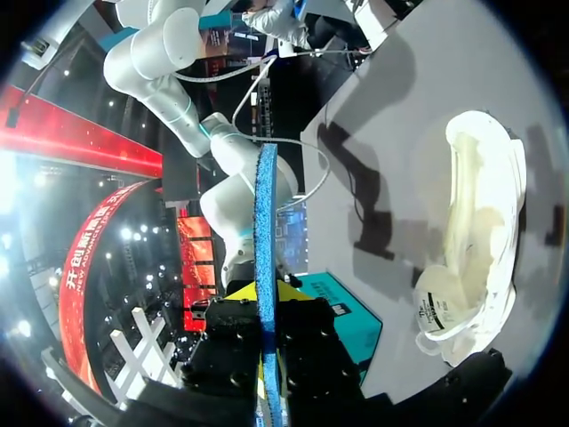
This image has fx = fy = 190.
[request] Depth of the point at (223, 343) from the viewer?
[reply] 0.06 m
[request] Range to the point at (150, 341)?
[reply] 3.18 m
[request] Would the point at (172, 245) be farther from the viewpoint than the point at (154, 157)? Return a boolean.
[reply] True
